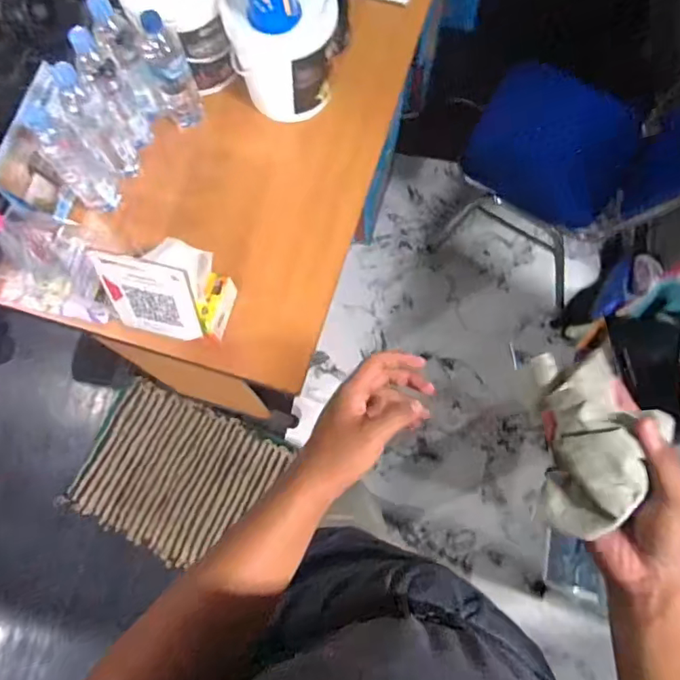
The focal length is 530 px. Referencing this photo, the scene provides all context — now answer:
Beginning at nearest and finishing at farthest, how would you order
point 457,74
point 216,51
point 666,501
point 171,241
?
point 666,501 < point 171,241 < point 216,51 < point 457,74

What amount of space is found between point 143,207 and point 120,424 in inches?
37.52

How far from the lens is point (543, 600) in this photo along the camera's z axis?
1498 millimetres

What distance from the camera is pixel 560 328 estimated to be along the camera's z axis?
174.8cm

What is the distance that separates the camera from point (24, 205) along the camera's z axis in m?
0.964

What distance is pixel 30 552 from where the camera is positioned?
166.2cm

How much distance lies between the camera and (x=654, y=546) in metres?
0.401

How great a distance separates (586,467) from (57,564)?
5.707 feet

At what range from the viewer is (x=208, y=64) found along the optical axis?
3.559 feet

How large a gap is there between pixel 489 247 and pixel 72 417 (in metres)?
1.553

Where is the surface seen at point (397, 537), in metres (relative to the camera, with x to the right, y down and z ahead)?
(0.172, 0.592, 1.585)

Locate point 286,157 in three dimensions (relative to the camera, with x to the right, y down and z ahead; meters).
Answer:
(-0.110, -0.370, 1.072)

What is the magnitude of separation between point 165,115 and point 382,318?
980 millimetres

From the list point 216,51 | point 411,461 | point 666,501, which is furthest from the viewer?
point 411,461

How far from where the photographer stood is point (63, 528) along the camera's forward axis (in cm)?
167.0

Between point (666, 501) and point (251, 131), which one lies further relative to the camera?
point (251, 131)

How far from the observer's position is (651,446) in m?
0.392

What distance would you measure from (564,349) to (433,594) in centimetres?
139.8

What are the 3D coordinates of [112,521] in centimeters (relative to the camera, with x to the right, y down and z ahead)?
(-71.7, 57.1, 166.1)

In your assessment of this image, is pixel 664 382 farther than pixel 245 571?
Yes

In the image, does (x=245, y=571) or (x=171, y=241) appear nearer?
(x=245, y=571)

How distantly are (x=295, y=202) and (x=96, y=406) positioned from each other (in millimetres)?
1204

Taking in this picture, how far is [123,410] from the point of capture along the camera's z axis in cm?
175.8
